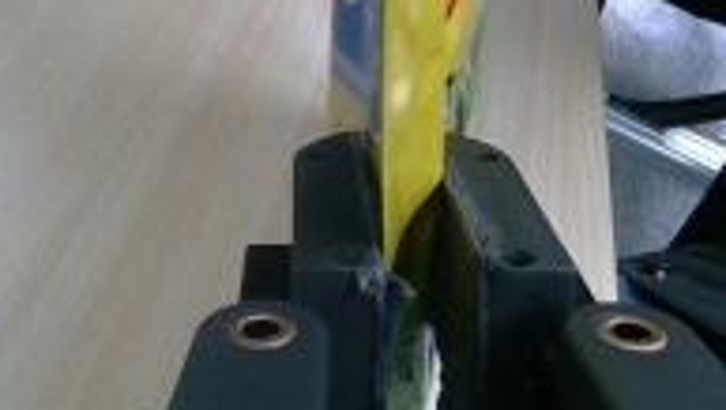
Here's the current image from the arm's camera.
Operator: Using depth, how far is the point at <712, 141> from the point at <129, 317>?
Options: 286.3cm | 83.4cm | 154.6cm
Robot: 154.6cm
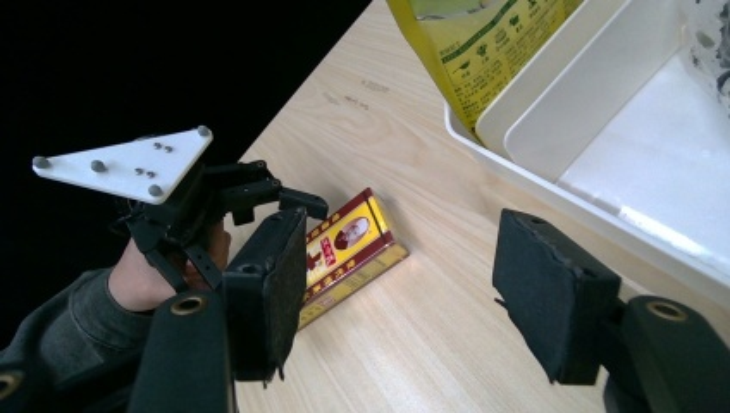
Operator: Using depth, how far is the point at <698, 164> from the point at <570, 107>?
Options: 13.6cm | 6.7cm
Robot: 6.7cm
